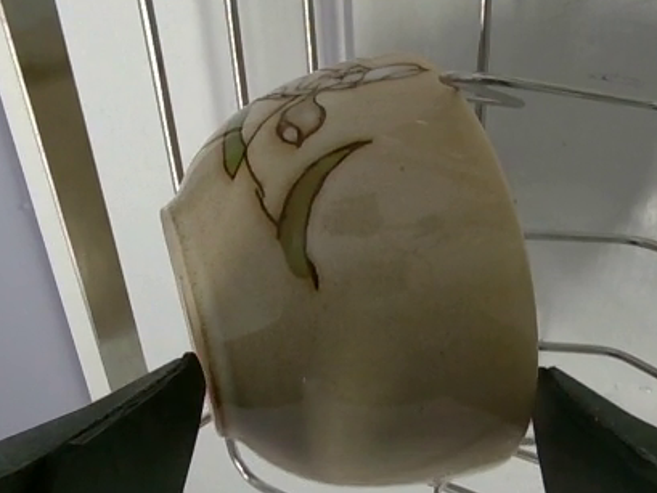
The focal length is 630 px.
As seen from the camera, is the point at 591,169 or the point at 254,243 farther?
the point at 591,169

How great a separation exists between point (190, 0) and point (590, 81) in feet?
0.53

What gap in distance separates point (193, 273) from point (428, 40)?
0.13 metres

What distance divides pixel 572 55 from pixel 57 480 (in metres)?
0.18

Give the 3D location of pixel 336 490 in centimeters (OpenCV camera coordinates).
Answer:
(0.4, 13.7, 34.2)

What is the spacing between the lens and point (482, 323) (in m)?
0.12

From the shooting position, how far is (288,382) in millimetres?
123

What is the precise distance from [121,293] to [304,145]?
0.09m

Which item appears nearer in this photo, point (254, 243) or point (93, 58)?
point (254, 243)

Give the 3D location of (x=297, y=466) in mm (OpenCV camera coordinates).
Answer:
(-6, 47, 132)

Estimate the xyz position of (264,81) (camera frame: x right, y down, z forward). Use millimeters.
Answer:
(-25, -66, 262)

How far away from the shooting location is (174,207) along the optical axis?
0.460 feet

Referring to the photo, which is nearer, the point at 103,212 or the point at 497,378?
the point at 497,378

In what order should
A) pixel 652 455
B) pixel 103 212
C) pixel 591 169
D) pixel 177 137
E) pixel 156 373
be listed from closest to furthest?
1. pixel 652 455
2. pixel 156 373
3. pixel 103 212
4. pixel 591 169
5. pixel 177 137

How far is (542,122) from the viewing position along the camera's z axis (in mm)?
205

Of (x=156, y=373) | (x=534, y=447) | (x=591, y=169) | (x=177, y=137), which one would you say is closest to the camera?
(x=156, y=373)

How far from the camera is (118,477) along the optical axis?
106 mm

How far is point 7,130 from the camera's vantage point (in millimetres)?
381

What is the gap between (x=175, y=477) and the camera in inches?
5.23

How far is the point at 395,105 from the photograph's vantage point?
0.415ft

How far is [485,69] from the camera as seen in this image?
209 mm

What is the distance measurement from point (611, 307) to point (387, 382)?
130mm

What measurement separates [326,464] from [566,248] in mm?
129
